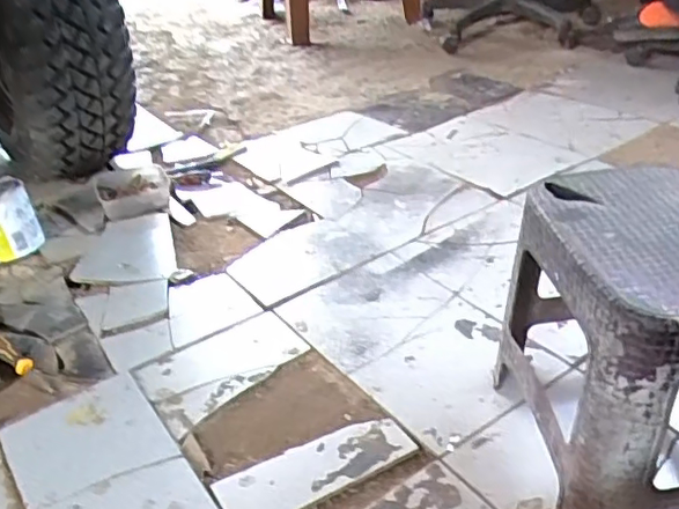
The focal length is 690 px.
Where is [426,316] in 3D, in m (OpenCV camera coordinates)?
(0.136, 0.097, 1.084)

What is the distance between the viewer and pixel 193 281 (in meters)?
1.19

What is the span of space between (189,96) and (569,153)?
1109mm

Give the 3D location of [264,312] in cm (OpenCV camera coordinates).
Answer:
(-12.2, 9.5, 110.9)

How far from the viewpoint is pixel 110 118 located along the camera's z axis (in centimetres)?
138.8

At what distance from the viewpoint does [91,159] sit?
1.45 m

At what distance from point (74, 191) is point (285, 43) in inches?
41.77

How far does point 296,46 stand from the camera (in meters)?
2.25

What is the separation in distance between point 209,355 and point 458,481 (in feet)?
1.32

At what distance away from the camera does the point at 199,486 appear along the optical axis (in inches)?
32.29

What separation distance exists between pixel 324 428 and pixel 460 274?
382 millimetres

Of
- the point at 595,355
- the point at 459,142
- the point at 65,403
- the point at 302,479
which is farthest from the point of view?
the point at 459,142

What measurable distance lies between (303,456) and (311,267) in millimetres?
422

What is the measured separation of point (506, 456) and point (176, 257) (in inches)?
27.52

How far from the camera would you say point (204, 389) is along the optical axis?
3.160 feet

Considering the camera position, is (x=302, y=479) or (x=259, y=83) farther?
(x=259, y=83)

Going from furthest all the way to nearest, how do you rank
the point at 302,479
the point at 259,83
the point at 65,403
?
the point at 259,83 > the point at 65,403 > the point at 302,479

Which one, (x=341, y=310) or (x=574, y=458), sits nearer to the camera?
(x=574, y=458)

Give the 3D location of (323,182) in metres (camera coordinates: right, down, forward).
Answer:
(-0.035, -0.154, 1.462)

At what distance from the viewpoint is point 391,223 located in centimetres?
132.0

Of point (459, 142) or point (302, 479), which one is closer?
point (302, 479)

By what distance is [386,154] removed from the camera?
61.46 inches

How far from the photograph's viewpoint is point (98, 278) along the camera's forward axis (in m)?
1.22
